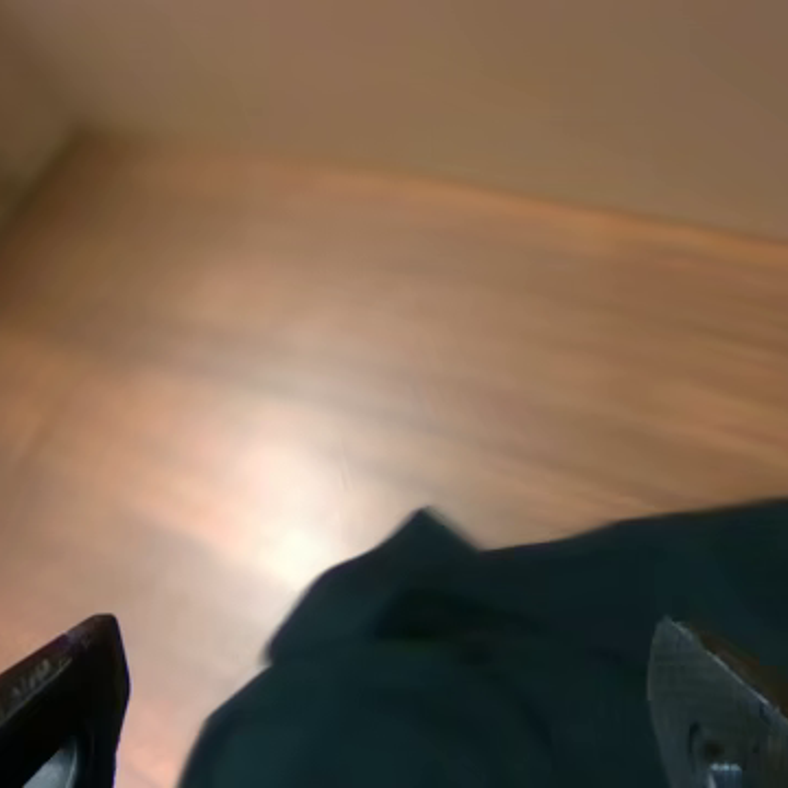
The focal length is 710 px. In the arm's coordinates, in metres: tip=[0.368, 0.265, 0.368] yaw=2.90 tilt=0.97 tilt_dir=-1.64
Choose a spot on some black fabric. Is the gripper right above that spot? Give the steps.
Black fabric: at (456, 677)
Spot straight below the gripper: (560, 765)
Error right in the image ≈ -0.060 m
Error up in the image ≈ 0.050 m
Image right, in the arm's axes = (cos(yaw), sin(yaw)) = (cos(2.90), sin(2.90)) = (-0.971, 0.239)
Image up, in the arm's axes = (-sin(yaw), cos(yaw)) = (-0.239, -0.971)
Move = error right · image right + error up · image up = -0.060 · (-0.971, 0.239) + 0.050 · (-0.239, -0.971) = (0.046, -0.063) m
Goal = tip + move = (0.368, 0.265) + (0.046, -0.063) = (0.414, 0.202) m
Distance to move = √(0.046² + (-0.063)²) = 0.078 m
Lined up (within 0.02 m)? 0.078 ≥ 0.02, so no
